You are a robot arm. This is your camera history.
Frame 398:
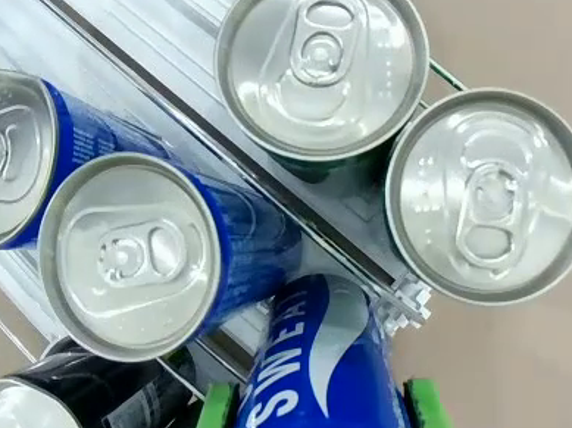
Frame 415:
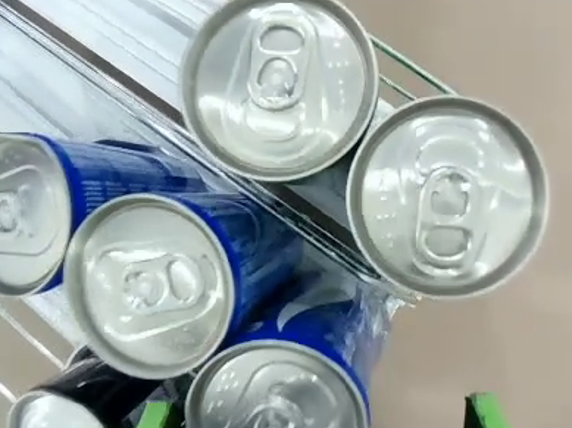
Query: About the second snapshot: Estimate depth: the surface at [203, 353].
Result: 14 cm
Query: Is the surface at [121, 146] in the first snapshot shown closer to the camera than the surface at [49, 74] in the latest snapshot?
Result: yes
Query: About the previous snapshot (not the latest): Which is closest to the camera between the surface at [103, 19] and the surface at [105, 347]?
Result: the surface at [105, 347]
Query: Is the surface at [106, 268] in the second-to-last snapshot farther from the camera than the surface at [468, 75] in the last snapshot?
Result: no
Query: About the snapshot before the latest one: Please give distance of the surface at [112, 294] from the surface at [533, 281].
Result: 11 cm
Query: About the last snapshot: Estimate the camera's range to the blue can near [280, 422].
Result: 14 cm
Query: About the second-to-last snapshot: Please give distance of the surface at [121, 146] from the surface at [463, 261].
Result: 11 cm
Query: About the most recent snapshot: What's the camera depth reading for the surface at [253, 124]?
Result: 14 cm
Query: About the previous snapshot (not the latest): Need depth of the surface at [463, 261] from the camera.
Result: 12 cm
